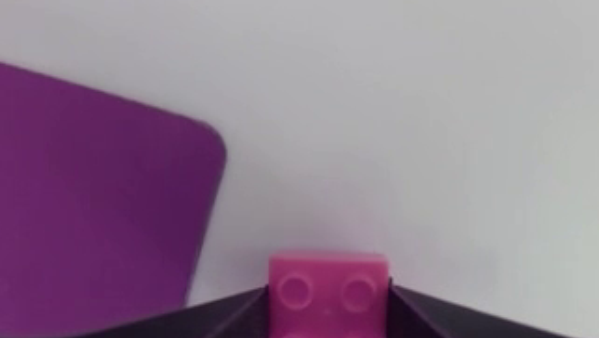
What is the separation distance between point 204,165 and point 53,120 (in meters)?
0.07

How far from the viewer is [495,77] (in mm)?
128

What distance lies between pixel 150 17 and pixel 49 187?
0.08 metres

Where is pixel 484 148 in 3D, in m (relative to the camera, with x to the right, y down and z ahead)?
(0.060, -0.007, 0.128)

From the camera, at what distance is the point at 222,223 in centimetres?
13.9

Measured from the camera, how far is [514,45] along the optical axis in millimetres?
128

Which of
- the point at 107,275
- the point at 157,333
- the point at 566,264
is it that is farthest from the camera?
the point at 107,275

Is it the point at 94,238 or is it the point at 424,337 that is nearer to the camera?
the point at 424,337

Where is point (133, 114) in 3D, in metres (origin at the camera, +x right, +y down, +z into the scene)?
(-0.060, -0.020, 0.143)

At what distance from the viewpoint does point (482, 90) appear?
12.9 centimetres

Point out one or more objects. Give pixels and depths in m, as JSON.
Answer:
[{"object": "purple mat", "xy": [27, 200], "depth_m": 0.149}]

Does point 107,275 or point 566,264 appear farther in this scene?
point 107,275

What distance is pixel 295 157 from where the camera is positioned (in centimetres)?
13.6

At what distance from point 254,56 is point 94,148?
6.8cm

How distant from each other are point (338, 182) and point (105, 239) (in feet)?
0.29

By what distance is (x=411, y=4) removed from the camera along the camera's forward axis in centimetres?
13.3

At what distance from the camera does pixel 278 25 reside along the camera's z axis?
139mm

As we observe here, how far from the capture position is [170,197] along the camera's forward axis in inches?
5.51
